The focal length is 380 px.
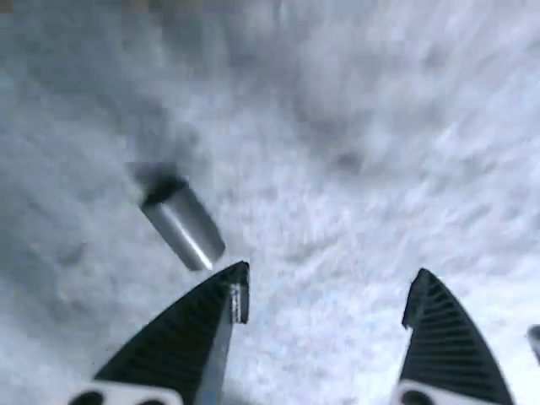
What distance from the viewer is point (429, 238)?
15.2cm

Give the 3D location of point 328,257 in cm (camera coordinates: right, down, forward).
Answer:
(2.0, 2.3, 16.1)

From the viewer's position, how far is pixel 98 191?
14.7cm

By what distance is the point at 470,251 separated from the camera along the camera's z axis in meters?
0.154

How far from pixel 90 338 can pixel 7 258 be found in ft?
0.199

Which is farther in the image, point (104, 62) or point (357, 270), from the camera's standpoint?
point (357, 270)

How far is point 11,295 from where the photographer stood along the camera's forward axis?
0.186 m

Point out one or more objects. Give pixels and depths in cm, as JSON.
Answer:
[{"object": "short grey metal cylinder", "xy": [182, 224], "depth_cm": 14.4}]

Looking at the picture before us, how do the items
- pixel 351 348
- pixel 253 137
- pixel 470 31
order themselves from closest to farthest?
1. pixel 470 31
2. pixel 253 137
3. pixel 351 348

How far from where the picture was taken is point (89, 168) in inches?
5.57

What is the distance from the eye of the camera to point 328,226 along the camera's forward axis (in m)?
0.151

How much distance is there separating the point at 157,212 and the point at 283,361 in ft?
0.381

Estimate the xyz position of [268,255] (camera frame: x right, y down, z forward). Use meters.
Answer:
(-0.005, 0.022, 0.162)

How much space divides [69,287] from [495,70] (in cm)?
19.3

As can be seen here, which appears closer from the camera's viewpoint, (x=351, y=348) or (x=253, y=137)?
(x=253, y=137)

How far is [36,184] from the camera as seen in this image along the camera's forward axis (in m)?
0.147

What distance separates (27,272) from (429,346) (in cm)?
17.4

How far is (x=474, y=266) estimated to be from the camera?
0.159 meters
